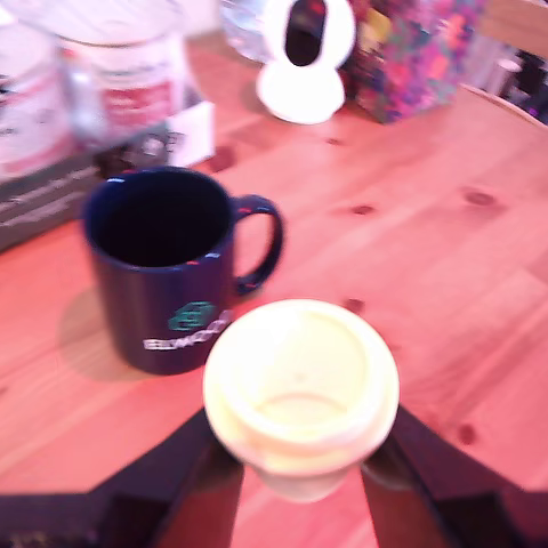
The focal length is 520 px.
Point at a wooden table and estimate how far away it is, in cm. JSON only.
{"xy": [504, 263], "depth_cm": 40.6}
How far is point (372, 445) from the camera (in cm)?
8.9
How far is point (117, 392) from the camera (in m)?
0.31
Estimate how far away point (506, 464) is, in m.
0.29
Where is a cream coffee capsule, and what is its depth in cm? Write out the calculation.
Location: (301, 377)
Opposite edges: (234, 323), (367, 456)
Apparent size = sqrt((367 - 234)^2 + (456 - 323)^2) = 188 px
Real size: about 3.4 cm
Depth = focal length * real size / apparent size = 520 * 3.4 / 188 = 9.4 cm
